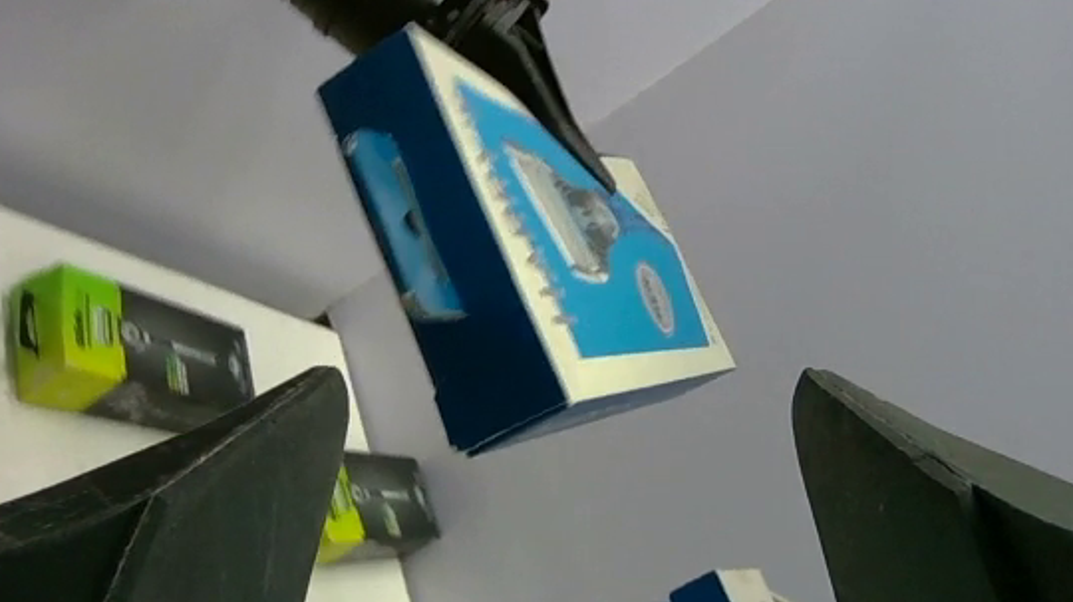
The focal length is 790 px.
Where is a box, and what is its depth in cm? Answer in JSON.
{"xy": [108, 350], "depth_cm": 59.8}
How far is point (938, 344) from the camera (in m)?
0.69
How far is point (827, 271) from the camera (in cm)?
74.9
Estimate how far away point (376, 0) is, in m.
0.32
